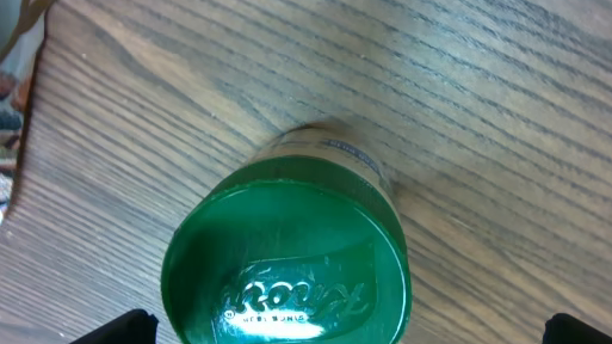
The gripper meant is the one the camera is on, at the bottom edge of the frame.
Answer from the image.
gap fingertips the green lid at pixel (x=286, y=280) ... 2.2 cm.
